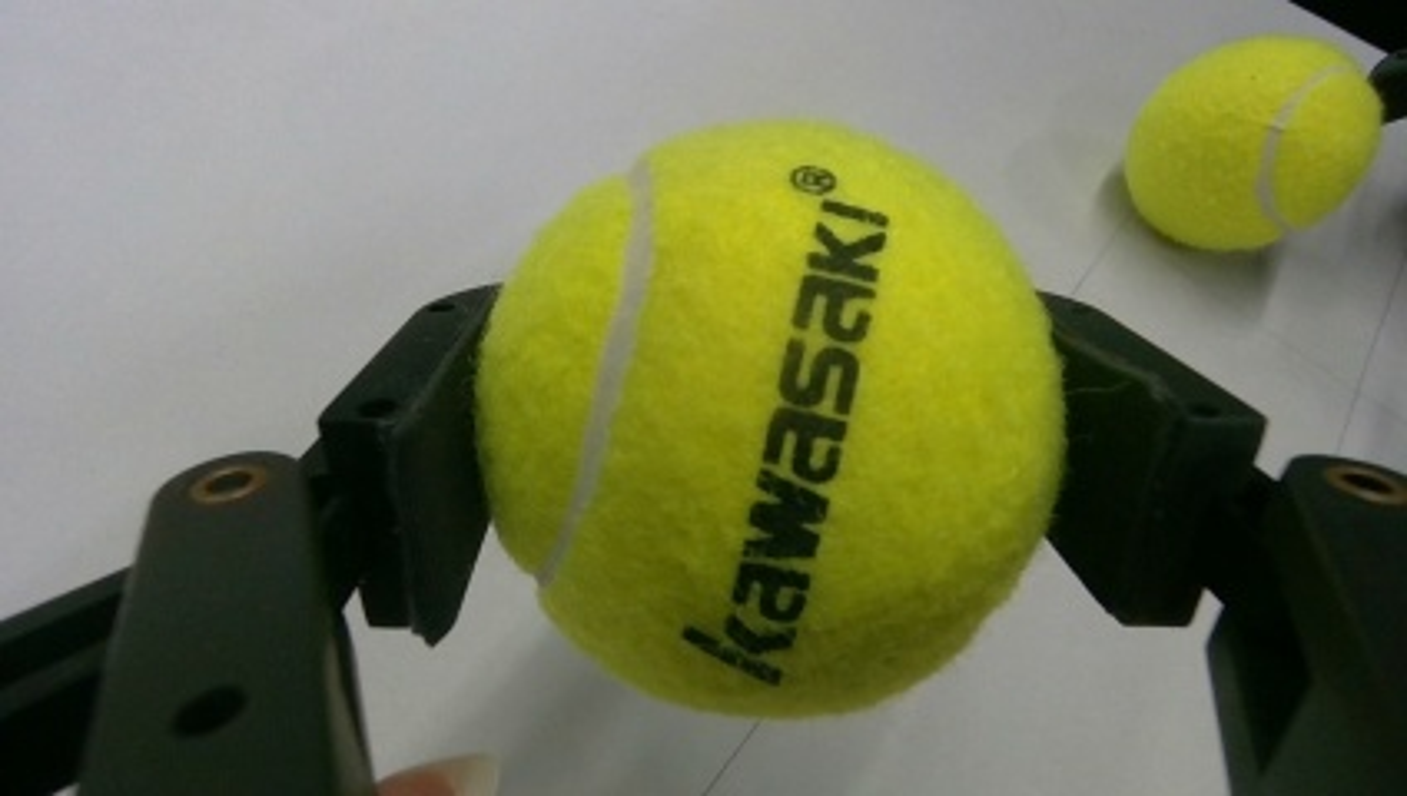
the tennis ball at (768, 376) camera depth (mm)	68
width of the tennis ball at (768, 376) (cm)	6.5
